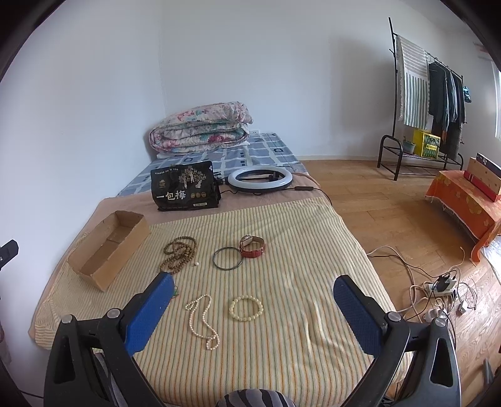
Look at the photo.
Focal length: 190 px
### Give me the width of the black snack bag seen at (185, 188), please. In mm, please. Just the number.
155

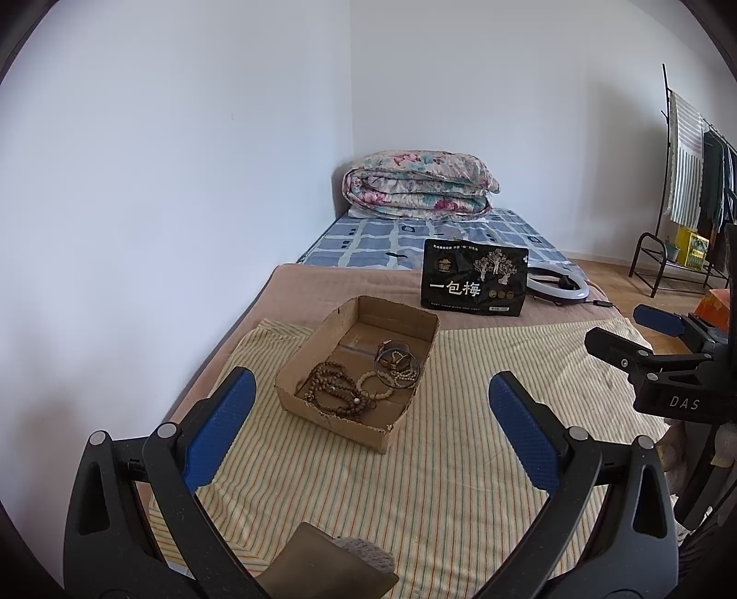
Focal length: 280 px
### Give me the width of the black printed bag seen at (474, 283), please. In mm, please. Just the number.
151

